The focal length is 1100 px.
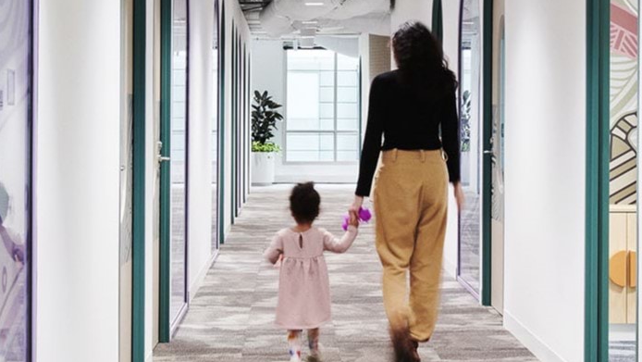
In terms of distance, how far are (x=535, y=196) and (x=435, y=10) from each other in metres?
4.30

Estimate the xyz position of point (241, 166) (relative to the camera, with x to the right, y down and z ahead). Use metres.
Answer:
(-1.08, -0.20, 14.90)

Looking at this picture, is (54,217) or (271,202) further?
(271,202)

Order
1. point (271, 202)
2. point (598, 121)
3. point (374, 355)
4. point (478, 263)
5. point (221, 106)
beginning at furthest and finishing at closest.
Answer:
point (271, 202)
point (221, 106)
point (478, 263)
point (374, 355)
point (598, 121)

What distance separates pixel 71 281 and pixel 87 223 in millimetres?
311

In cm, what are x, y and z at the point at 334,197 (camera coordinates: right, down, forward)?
(21, 26, 1755)

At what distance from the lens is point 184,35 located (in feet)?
21.8

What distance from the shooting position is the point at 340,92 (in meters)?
22.7

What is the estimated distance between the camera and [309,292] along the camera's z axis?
5.27 m

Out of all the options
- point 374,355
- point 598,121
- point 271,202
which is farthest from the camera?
point 271,202

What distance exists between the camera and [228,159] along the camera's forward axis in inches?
471

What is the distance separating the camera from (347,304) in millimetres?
7265

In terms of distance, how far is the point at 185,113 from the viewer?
272 inches

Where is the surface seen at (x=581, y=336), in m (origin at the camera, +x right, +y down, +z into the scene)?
(1.11, 0.66, 4.80)

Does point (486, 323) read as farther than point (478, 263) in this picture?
No

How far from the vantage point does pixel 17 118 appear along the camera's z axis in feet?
8.38

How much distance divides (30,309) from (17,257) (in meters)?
0.21

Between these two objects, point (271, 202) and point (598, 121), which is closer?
point (598, 121)

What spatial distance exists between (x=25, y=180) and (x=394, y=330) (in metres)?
2.83

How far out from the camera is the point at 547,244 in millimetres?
5513

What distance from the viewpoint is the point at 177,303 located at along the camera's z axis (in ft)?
21.8

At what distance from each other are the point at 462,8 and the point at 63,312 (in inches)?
221

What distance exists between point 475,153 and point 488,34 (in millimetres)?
1294
